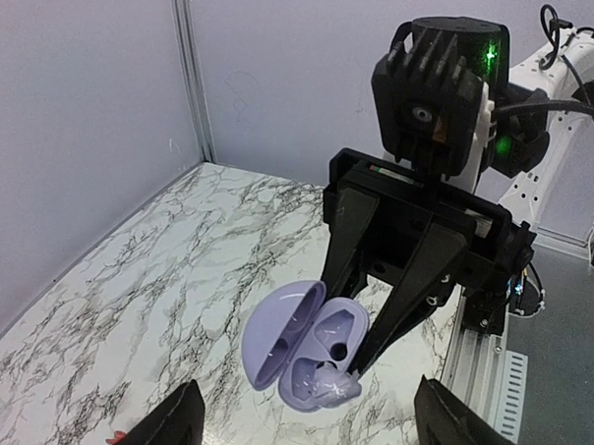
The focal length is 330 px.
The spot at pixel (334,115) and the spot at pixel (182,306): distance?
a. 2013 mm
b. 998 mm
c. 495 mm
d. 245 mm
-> c. 495 mm
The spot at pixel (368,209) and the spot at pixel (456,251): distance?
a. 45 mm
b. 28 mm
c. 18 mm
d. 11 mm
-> a. 45 mm
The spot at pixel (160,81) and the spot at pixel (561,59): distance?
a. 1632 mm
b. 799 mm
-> b. 799 mm
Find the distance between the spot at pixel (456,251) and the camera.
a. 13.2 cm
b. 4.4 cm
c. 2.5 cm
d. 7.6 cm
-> a. 13.2 cm
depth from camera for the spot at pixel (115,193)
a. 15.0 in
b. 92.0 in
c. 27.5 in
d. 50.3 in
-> c. 27.5 in
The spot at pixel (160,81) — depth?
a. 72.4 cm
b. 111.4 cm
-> a. 72.4 cm
